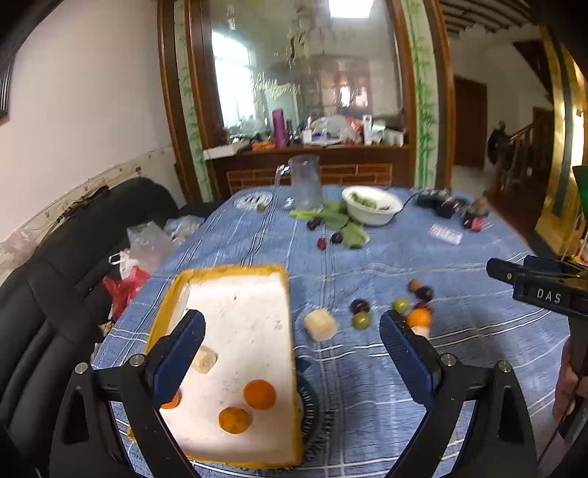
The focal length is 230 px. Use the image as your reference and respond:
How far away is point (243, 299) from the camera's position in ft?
1.177

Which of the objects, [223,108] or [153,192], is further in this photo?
[223,108]

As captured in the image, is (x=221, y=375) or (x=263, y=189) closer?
(x=221, y=375)

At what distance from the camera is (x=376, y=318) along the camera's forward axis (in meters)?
0.299

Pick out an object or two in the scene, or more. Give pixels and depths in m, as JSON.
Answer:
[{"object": "yellow-rimmed tray", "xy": [220, 270], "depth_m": 0.373}, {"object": "tabletop", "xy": [367, 257], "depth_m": 0.410}]

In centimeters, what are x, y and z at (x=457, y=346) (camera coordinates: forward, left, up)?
(22.6, -22.6, -13.5)

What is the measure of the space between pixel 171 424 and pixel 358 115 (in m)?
1.522

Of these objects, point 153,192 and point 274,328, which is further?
point 153,192

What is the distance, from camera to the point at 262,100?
1.197 metres

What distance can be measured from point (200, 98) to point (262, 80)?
39.9 centimetres

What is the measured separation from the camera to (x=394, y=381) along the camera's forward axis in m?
0.210

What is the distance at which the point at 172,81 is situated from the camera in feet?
3.476

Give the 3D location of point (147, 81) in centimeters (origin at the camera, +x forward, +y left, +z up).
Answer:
(106.9, 107.7, 124.0)

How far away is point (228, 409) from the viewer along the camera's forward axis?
0.609ft

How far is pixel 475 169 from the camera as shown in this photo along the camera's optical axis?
333.7 cm

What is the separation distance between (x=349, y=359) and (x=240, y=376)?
13.7 cm

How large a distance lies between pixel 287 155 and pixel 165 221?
2.625 ft

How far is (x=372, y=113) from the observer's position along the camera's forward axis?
1.154 m
